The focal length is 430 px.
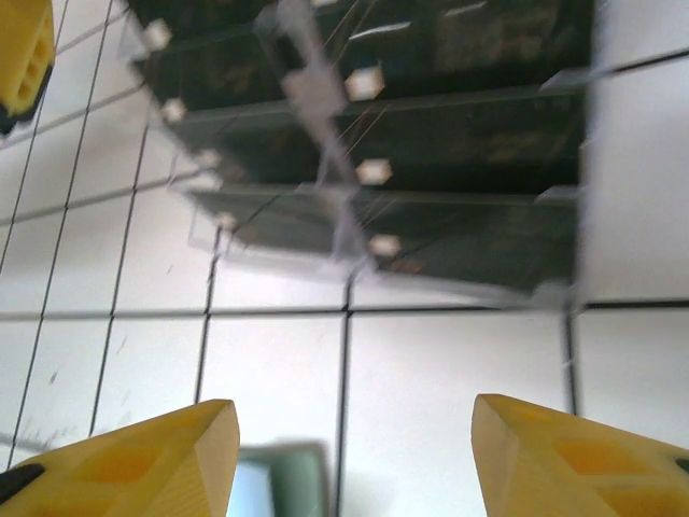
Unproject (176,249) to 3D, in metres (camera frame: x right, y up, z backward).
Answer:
(-0.117, 0.009, -0.294)

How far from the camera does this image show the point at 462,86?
0.138 metres

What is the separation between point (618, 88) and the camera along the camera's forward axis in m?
0.177

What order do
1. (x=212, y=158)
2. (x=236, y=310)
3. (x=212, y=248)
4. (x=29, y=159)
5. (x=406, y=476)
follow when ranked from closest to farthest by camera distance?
(x=406, y=476) < (x=212, y=158) < (x=236, y=310) < (x=212, y=248) < (x=29, y=159)

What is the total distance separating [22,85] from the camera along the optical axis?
21.6 centimetres

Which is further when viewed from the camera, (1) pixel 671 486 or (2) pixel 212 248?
(2) pixel 212 248

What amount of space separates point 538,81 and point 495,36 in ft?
0.060

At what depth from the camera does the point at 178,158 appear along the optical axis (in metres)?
0.317

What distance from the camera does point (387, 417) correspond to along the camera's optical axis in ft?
0.634

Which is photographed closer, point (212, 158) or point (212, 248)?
point (212, 158)

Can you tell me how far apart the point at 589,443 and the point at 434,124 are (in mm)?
105

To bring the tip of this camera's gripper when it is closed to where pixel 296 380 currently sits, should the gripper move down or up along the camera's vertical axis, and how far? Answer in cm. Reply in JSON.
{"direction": "down", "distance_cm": 2.7}

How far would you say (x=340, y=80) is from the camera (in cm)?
15.6

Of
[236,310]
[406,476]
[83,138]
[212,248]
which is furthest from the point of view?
[83,138]

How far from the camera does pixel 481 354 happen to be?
0.179 m

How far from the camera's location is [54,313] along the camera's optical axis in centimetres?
35.3

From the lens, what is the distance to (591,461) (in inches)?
2.76

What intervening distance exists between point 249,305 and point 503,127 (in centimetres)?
17.1

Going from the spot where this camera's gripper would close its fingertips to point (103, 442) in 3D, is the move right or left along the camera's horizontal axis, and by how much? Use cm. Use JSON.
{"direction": "left", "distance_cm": 4.3}

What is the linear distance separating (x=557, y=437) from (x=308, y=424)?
0.160 meters

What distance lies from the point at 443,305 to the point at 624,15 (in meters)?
0.148

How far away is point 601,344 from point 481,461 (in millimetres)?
100

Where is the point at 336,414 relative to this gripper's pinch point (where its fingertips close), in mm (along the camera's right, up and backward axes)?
(-6, -39, -113)

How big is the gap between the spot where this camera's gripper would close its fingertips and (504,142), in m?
0.097

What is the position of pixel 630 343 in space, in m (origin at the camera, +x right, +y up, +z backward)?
(0.105, -0.029, -0.155)

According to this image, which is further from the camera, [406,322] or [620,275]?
[406,322]

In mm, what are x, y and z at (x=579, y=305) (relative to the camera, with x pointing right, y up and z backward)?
(92, -17, -166)
